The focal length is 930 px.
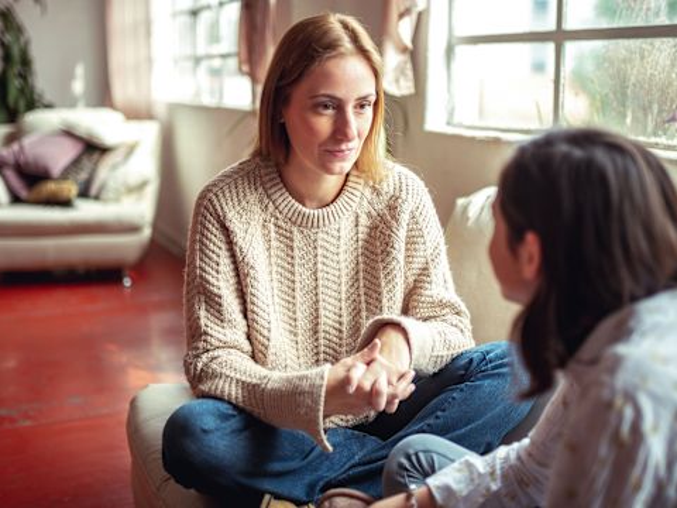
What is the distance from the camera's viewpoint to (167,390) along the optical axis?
6.85 ft

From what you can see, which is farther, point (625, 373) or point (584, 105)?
point (584, 105)

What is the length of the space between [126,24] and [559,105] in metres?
4.58

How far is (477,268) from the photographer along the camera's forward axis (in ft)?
7.04

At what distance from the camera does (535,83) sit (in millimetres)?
2610

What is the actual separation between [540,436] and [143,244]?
3918mm

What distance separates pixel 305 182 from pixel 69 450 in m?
1.29

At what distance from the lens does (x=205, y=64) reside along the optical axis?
18.1ft

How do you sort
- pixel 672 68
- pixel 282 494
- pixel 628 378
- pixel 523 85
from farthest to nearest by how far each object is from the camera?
pixel 523 85, pixel 672 68, pixel 282 494, pixel 628 378

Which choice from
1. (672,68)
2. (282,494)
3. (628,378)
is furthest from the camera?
(672,68)

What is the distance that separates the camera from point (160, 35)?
6.25 m

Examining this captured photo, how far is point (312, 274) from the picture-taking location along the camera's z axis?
5.97 ft

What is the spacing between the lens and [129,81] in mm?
6311

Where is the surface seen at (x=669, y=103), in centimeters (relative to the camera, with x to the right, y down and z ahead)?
(77, -35, 217)

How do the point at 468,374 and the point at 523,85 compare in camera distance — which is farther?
the point at 523,85

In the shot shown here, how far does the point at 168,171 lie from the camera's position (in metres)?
6.06

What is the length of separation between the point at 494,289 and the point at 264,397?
0.72 metres

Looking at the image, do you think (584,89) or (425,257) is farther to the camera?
(584,89)

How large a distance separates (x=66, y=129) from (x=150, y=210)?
0.74m

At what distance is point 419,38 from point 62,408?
1.63 metres

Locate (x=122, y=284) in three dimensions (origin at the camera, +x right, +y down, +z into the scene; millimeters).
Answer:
(-1124, 157, 4799)

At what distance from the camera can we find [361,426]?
5.96ft

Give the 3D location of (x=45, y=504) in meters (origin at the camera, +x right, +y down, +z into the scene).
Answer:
(-0.74, 0.63, 2.32)
